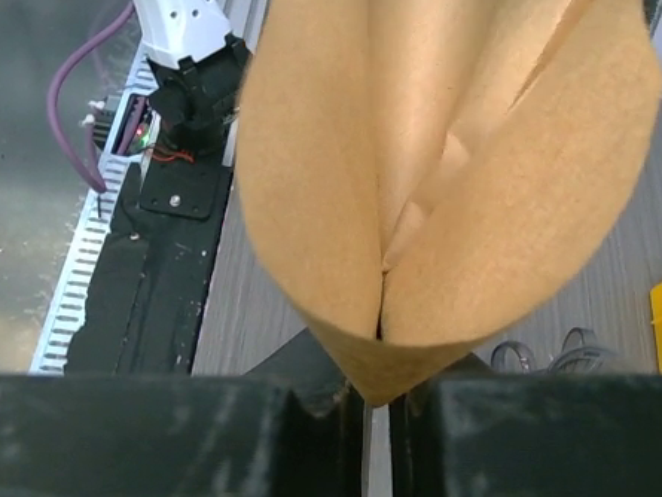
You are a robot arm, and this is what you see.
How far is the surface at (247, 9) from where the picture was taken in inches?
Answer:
about 28.5 inches
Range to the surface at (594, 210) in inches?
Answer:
about 2.9 inches
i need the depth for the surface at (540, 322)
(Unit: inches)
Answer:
about 25.0 inches
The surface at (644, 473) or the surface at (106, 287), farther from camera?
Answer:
the surface at (106, 287)
